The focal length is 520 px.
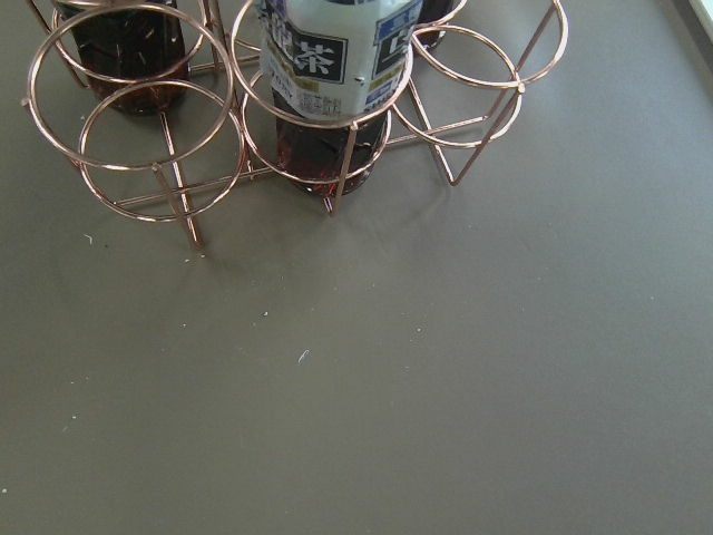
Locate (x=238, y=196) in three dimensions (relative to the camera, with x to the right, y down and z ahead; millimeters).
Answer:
(-79, -49, 345)

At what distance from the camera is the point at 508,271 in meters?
0.354

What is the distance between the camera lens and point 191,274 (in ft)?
1.071

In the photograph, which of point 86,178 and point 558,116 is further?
point 558,116

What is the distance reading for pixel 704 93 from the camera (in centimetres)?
41.9

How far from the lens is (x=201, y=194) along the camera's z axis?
34.2 centimetres

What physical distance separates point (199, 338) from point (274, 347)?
0.149ft

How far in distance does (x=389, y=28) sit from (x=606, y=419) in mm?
276

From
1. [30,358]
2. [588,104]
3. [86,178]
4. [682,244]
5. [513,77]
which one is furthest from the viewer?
[588,104]

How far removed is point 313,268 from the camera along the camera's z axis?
33.7 centimetres

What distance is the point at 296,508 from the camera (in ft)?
0.969

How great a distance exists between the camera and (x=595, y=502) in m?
0.317

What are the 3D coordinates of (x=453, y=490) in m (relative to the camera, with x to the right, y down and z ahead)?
(0.058, 0.131, 0.309)

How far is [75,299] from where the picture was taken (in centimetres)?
31.4

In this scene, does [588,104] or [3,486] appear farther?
[588,104]

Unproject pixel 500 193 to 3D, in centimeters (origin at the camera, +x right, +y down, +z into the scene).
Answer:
(10.3, -5.5, 37.0)

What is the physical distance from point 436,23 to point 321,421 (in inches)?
10.56

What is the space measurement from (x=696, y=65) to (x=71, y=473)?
0.542 metres

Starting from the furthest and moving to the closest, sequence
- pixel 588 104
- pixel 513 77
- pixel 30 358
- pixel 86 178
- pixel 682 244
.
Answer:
1. pixel 588 104
2. pixel 682 244
3. pixel 513 77
4. pixel 30 358
5. pixel 86 178

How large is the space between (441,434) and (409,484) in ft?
0.116

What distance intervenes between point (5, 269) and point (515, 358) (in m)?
0.323

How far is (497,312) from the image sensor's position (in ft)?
1.129
